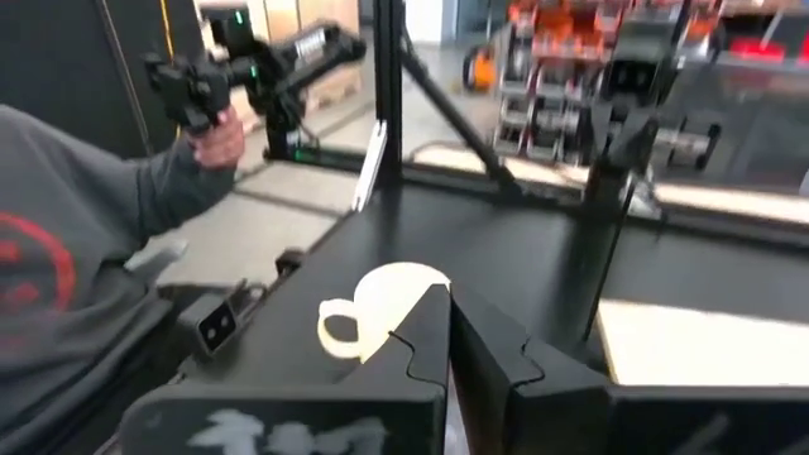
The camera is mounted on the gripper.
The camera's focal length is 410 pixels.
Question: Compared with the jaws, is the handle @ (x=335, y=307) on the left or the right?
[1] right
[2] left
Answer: [2]

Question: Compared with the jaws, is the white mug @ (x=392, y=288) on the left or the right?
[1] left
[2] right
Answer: [1]

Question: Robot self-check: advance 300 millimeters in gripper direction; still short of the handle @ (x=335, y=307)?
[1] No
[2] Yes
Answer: [1]

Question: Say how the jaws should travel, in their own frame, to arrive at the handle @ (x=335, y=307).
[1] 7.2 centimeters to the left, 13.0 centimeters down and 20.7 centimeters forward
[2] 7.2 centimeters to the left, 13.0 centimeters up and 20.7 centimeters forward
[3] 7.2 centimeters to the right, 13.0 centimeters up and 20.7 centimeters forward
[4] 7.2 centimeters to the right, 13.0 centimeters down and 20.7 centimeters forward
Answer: [1]

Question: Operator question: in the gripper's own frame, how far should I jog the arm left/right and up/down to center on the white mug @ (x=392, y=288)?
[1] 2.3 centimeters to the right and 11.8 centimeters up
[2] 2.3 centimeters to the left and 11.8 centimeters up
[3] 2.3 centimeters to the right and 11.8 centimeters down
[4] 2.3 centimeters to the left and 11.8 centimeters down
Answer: [4]

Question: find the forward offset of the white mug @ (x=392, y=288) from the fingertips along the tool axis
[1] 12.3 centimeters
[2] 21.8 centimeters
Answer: [2]

